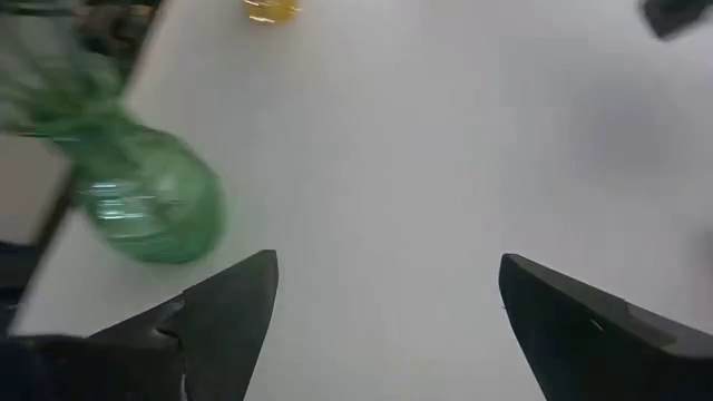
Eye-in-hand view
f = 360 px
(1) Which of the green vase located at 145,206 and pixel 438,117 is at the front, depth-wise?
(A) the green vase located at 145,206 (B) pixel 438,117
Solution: A
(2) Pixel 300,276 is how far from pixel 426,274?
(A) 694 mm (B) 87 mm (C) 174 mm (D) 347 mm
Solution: B
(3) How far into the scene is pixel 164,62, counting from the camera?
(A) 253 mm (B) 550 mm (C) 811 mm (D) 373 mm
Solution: D
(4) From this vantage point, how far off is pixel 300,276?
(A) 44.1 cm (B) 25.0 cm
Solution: B
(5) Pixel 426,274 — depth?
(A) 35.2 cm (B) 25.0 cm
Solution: B
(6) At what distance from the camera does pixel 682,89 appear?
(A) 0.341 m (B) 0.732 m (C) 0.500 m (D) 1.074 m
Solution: A
